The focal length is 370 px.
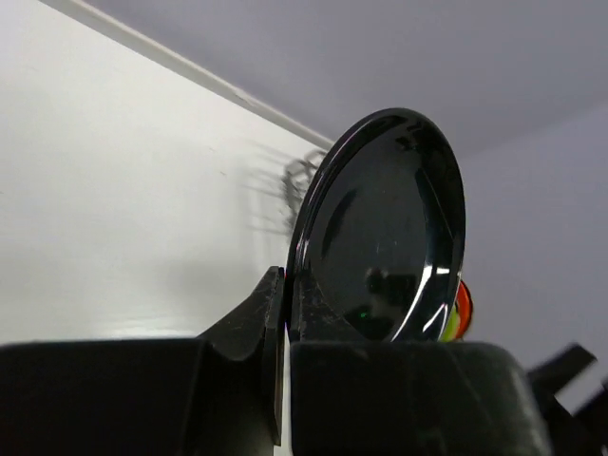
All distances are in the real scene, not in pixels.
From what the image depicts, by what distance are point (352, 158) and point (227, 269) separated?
1.016 feet

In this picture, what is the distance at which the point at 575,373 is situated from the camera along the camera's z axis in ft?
1.04

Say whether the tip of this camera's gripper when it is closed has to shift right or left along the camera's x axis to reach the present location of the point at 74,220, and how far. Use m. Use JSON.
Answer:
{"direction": "left", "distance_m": 0.193}

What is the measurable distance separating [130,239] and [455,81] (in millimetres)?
558

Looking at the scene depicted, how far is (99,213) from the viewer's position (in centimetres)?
33.3

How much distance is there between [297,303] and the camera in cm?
10.4

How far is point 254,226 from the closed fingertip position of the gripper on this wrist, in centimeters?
34.5

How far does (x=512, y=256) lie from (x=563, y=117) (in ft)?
1.00

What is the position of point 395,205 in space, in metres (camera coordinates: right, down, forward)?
(0.042, -0.013, 0.175)

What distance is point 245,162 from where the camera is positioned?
510 mm

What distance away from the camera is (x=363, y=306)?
171 mm

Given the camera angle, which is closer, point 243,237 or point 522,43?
point 243,237

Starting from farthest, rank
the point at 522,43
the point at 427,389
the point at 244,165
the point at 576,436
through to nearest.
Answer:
the point at 522,43, the point at 244,165, the point at 576,436, the point at 427,389

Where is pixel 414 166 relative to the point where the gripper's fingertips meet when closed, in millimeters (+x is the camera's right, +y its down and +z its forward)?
(58, -49, 31)

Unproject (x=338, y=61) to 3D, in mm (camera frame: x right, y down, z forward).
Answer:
(47, -251, 539)

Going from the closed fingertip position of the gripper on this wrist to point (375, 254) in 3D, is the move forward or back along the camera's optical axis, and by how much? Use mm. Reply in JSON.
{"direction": "forward", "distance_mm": 22}

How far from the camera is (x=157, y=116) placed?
1.359 ft

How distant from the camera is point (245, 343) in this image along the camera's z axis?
75 millimetres

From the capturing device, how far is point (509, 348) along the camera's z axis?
77.8 cm

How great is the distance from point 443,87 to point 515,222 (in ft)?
1.19

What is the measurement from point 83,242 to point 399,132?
0.28 m

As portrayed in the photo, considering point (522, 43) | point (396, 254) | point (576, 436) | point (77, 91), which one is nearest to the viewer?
point (396, 254)

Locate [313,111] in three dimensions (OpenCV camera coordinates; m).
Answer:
(0.013, -0.213, 0.649)

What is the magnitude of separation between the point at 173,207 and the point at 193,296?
3.85 inches

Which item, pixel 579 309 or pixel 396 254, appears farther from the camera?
pixel 579 309

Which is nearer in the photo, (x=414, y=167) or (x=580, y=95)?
(x=414, y=167)

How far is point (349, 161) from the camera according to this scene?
15.2cm
